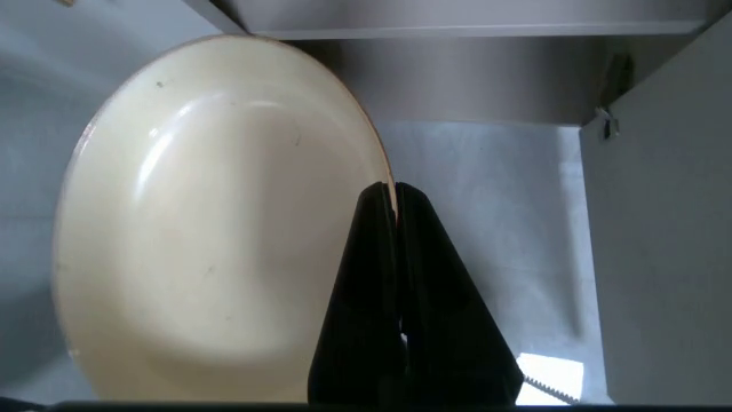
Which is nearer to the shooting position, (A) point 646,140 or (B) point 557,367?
(A) point 646,140

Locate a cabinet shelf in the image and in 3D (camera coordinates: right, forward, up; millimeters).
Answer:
(459, 17), at (85, 338, 171)

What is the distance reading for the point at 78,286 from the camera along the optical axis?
15.6 cm

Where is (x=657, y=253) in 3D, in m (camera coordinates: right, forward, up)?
(0.281, 0.359, -0.046)

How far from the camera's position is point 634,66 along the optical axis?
0.435m

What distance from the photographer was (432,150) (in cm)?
71.6

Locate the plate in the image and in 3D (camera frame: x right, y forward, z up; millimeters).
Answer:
[217, 206], at (-68, 172, 0)

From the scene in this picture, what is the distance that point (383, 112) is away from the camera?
2.130 ft

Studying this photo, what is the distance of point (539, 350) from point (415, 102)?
0.508 meters

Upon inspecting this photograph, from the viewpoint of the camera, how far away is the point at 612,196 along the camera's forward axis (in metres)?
0.460

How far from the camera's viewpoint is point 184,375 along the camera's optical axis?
15.6 cm

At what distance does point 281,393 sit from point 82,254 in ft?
0.343

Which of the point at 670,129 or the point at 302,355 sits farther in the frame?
the point at 670,129

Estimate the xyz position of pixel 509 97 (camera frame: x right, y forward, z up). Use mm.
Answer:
(224, 582, 168)

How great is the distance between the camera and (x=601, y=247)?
50.6 cm

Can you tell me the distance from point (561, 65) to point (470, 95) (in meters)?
0.134

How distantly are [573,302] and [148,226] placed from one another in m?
0.706

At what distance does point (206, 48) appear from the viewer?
0.496ft

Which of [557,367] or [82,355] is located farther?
[557,367]
